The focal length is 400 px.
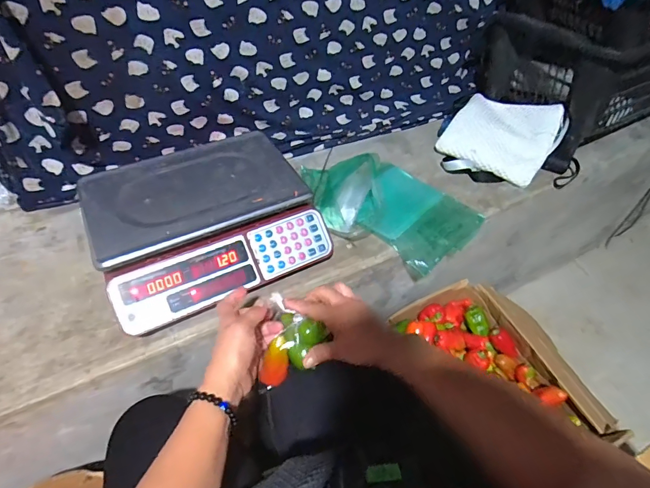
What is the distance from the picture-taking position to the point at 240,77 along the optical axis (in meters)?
0.793

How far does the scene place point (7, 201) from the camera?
0.751 m

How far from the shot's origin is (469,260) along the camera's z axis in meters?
0.981

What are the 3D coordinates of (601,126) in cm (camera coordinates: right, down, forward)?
(64.3, -27.3, 91.8)

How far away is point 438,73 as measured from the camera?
1051 millimetres

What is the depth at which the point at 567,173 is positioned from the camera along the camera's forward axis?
35.47 inches

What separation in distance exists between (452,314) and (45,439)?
30.20 inches

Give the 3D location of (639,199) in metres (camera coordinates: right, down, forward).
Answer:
(1.032, -0.147, 1.296)

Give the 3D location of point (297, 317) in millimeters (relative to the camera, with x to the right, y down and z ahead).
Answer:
(-34, 91, 489)

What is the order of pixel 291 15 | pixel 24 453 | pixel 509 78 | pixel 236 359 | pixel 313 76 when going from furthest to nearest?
pixel 509 78 → pixel 313 76 → pixel 291 15 → pixel 24 453 → pixel 236 359

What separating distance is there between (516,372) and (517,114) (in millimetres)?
585

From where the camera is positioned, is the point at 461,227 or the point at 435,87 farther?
the point at 435,87

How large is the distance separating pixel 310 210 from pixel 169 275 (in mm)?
244

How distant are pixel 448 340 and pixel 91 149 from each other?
783 mm

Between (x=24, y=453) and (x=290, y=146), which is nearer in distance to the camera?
(x=24, y=453)

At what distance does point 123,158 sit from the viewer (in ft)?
2.623

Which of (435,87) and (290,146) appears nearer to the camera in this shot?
(290,146)

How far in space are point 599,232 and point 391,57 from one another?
900 millimetres

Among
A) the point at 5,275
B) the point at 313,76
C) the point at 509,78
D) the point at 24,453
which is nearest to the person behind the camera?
the point at 24,453

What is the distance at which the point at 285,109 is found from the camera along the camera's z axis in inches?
35.22

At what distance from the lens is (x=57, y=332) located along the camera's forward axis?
1.964 ft

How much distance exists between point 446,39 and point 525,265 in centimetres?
66.5

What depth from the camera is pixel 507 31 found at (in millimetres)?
930
